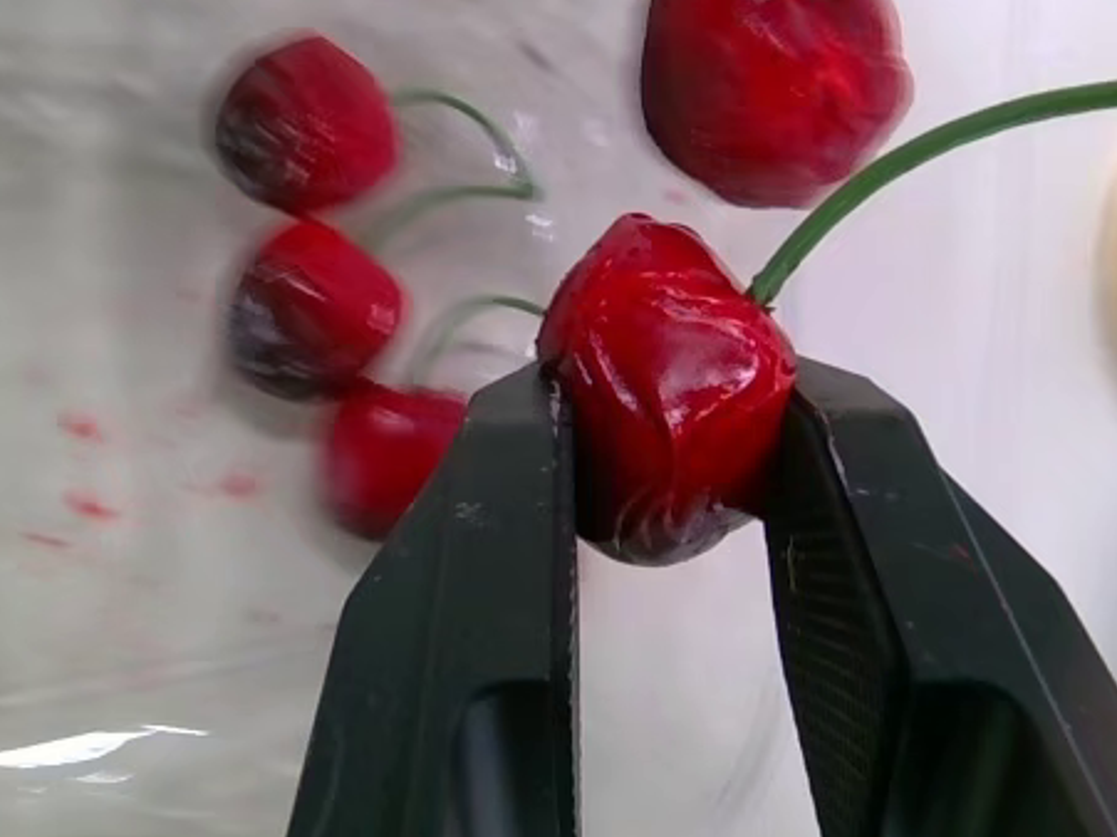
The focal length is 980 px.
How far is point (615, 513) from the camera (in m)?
0.086
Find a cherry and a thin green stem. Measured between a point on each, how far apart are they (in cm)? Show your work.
Cherry: at (778, 82), depth ≈ 10.2 cm
Thin green stem: at (464, 310), depth ≈ 19.6 cm
Difference across the image ≈ 5.0 cm
Depth difference = 19.6 - 10.2 = 9.4 cm
Straight-line distance = sqrt(difference across the image^2 + depth difference^2) = sqrt(5.0^2 + 9.4^2) = 10.6 cm
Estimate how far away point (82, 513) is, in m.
0.165
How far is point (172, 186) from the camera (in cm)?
17.0
